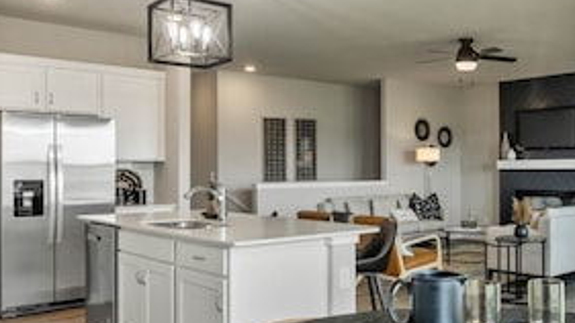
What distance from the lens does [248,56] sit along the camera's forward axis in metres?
8.07

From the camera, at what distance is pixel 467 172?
10791 millimetres

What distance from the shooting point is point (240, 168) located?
30.3 feet

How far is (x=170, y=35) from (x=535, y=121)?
7106 mm

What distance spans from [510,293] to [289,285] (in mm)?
3427

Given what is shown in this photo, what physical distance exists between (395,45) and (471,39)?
83 cm

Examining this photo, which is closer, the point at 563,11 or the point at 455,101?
the point at 563,11

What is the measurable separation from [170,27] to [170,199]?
124 inches

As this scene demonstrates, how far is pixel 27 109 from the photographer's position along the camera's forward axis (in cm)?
610

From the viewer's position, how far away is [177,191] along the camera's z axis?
6.84m

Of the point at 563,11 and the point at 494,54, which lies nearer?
the point at 563,11

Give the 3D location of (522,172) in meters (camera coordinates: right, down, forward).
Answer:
(3.59, 0.16, 9.74)

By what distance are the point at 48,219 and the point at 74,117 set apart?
0.87 meters

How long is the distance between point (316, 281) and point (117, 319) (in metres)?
1.50

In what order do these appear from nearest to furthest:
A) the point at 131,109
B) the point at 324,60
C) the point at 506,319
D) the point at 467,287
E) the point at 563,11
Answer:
the point at 467,287 → the point at 506,319 → the point at 563,11 → the point at 131,109 → the point at 324,60

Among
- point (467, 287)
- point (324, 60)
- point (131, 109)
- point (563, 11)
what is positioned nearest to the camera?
point (467, 287)

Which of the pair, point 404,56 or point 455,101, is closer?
point 404,56

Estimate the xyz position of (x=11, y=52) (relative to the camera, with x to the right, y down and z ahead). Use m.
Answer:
(-2.34, -0.93, 6.49)

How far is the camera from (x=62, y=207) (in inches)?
234

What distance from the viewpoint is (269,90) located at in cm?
954

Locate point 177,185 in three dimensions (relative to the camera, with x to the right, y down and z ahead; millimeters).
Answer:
(-1032, 245, 6819)

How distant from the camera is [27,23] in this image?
6568 mm

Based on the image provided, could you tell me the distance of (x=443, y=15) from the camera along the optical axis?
19.1 ft
